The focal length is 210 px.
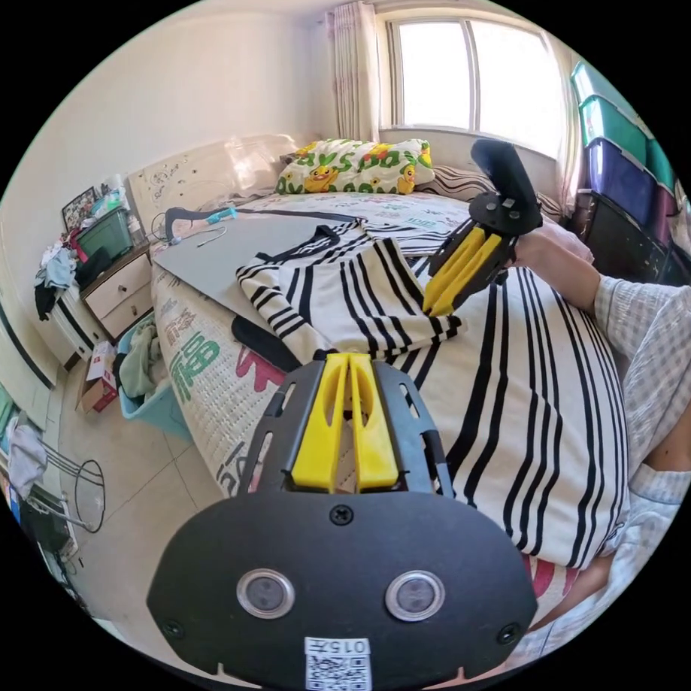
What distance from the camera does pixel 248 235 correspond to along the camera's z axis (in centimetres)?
73.1

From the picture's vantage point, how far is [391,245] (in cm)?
38.2

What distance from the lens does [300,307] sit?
337mm

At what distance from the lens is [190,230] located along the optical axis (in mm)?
1146

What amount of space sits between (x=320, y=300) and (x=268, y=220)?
2.701ft

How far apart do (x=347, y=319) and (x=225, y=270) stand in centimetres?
42.0

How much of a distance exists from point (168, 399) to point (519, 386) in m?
0.989

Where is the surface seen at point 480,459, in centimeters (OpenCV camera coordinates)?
(13.6, 11.3, 16.6)

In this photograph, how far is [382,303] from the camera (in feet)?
1.100

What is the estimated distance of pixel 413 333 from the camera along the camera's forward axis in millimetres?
272

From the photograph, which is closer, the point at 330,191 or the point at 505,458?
the point at 505,458

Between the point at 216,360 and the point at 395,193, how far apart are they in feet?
5.419

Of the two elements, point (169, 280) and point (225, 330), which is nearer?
point (225, 330)

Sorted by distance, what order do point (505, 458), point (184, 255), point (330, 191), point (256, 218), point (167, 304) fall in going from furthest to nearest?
point (330, 191)
point (256, 218)
point (184, 255)
point (167, 304)
point (505, 458)

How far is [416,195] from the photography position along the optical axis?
130.7 centimetres

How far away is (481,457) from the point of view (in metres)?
0.167

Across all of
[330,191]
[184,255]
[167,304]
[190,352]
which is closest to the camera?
[190,352]

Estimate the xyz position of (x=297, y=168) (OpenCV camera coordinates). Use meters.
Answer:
(-0.422, -1.542, 1.428)

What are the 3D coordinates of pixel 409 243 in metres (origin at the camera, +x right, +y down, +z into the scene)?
(0.173, -0.276, 0.518)

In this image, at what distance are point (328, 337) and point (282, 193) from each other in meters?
1.984

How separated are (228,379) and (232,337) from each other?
0.087 meters

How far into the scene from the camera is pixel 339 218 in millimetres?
783

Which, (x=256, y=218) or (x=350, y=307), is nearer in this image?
(x=350, y=307)
